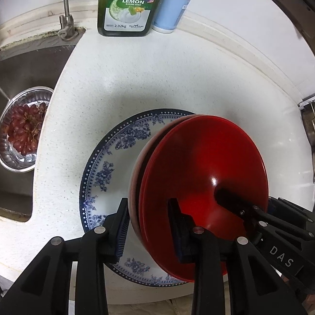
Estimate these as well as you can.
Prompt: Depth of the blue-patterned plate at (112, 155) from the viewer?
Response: 6 inches

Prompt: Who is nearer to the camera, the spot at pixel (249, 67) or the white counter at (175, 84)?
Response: the white counter at (175, 84)

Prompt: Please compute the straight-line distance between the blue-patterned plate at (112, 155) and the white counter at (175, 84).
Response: 6 inches

